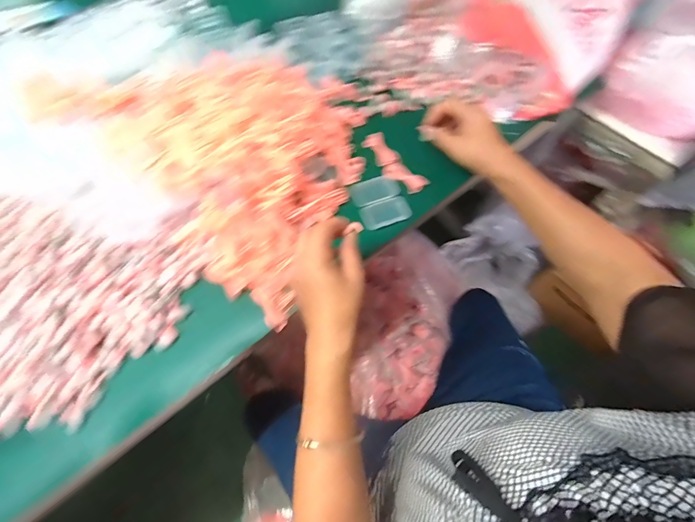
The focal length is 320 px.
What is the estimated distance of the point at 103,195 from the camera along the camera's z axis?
390mm

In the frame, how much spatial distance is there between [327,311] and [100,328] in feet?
0.926

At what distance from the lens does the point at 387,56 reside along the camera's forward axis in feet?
1.830

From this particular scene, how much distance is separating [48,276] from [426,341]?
24.91 inches

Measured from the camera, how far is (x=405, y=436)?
43.7cm

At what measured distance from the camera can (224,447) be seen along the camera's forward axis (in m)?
1.138

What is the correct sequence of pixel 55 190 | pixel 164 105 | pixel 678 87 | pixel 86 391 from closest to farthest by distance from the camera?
pixel 86 391
pixel 55 190
pixel 164 105
pixel 678 87

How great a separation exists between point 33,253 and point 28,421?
179mm

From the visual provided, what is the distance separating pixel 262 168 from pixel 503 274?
3.075 feet

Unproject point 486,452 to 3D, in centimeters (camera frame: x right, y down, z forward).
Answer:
(13.5, 18.5, 31.1)

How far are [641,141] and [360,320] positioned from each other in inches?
24.32

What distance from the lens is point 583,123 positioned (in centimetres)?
62.5

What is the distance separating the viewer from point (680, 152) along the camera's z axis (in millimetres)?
562

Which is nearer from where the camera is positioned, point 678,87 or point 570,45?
point 570,45

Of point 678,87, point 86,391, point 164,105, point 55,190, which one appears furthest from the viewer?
point 678,87

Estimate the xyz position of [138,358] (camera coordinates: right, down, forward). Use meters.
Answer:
(-0.237, 0.111, 0.364)

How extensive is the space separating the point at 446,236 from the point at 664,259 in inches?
22.63

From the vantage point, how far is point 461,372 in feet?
1.858

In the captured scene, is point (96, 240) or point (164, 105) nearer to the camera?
point (96, 240)

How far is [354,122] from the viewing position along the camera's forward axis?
509mm

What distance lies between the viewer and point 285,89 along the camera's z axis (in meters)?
0.448

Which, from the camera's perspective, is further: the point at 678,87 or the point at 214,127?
the point at 678,87

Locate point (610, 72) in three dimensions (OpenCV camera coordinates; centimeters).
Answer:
(45.0, -32.1, 54.9)
